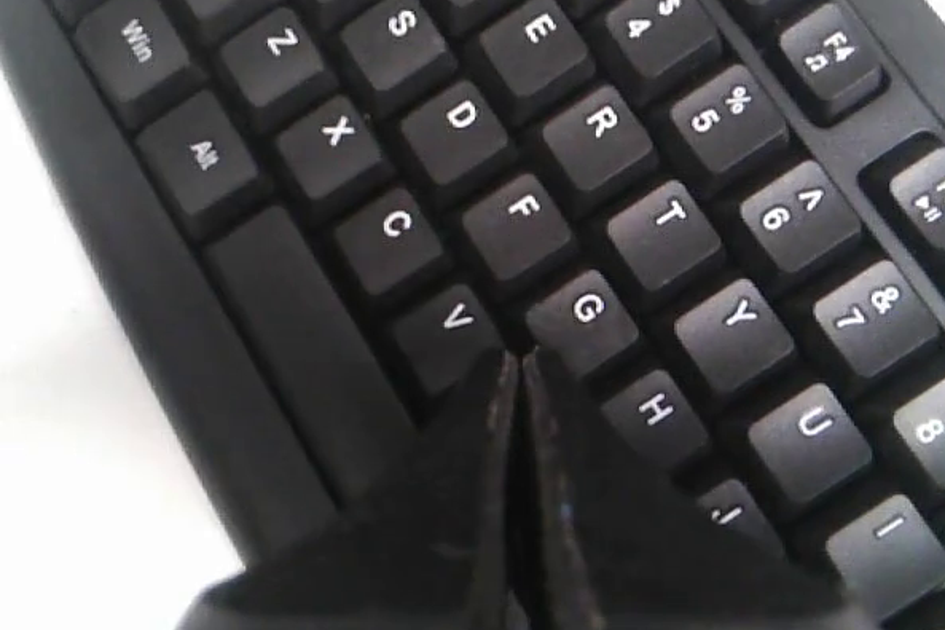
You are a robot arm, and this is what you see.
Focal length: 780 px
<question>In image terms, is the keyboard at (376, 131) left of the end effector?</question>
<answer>yes</answer>
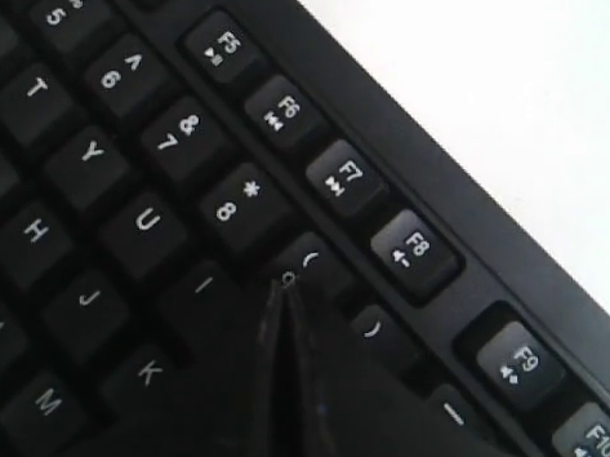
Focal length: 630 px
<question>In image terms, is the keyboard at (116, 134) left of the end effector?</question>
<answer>yes</answer>
